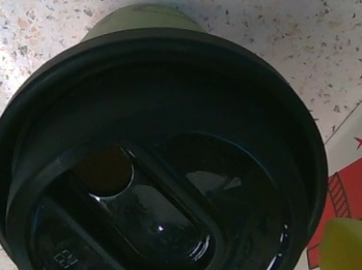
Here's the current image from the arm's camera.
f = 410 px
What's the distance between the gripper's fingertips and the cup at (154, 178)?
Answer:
The distance from the fingertips to the cup at (154, 178) is 0.6 in.
